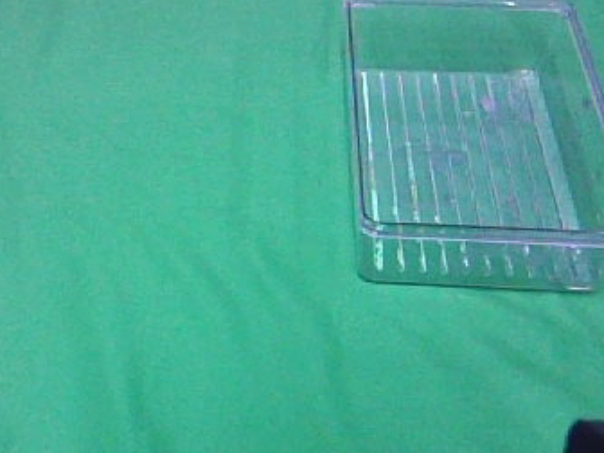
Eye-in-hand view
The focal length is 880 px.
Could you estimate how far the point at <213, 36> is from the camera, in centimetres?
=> Approximately 58.9 centimetres
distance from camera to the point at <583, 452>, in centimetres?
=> Approximately 11.8 centimetres
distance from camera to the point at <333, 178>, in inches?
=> Approximately 20.1 inches
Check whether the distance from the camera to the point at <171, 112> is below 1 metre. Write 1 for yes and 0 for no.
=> 1
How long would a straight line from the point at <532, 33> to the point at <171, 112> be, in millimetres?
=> Approximately 224 millimetres
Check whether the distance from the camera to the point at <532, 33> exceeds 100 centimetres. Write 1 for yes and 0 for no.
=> 0
